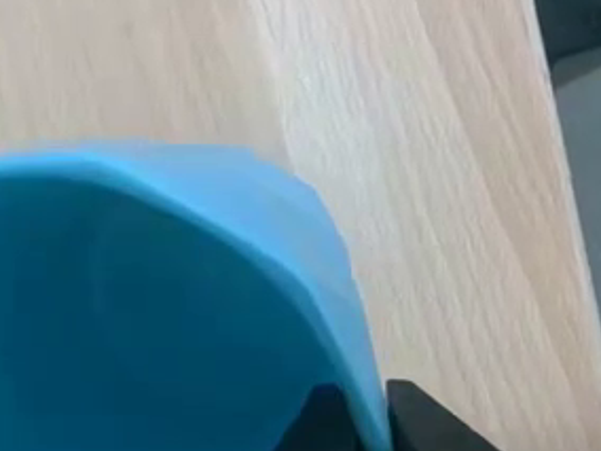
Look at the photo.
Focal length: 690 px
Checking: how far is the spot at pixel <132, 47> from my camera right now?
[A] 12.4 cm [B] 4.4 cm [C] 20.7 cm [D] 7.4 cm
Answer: C
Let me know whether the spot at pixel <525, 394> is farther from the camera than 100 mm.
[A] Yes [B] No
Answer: A
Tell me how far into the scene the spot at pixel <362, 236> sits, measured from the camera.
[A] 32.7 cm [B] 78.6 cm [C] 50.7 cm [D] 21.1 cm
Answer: D
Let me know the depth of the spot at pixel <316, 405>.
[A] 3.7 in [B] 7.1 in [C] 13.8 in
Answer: A
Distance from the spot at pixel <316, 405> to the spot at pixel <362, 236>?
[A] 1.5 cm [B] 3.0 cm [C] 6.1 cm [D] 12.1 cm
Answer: D
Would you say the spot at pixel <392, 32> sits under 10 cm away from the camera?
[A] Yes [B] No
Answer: B
